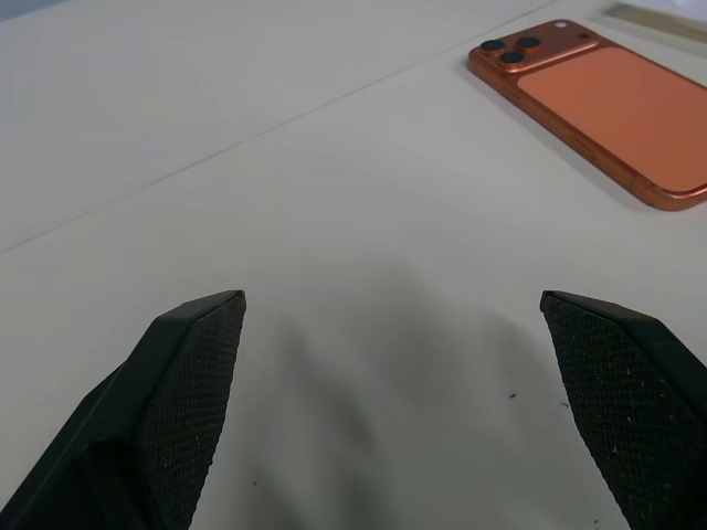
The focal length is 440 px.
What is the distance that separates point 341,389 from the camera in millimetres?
136

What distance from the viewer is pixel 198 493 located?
72 millimetres

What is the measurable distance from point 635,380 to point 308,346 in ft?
0.321

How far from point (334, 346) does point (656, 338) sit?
0.310 ft

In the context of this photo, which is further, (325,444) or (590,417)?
(325,444)

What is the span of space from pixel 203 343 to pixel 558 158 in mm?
181

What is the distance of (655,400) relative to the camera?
6.4 centimetres

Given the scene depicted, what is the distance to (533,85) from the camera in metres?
0.229

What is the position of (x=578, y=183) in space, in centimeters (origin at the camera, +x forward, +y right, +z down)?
(18.5, 9.6, -3.5)

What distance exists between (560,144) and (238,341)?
178 mm

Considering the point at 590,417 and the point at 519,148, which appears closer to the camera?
the point at 590,417

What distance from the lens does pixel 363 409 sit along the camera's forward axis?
0.131 metres

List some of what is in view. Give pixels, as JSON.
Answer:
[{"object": "phone", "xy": [618, 109]}]

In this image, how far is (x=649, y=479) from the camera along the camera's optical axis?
0.065 meters

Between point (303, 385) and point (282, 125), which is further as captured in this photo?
point (282, 125)

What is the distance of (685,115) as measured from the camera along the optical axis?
0.197 m

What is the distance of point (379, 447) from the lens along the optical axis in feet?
0.407

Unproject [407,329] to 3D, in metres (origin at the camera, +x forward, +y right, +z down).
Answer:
(0.145, 0.018, 0.021)
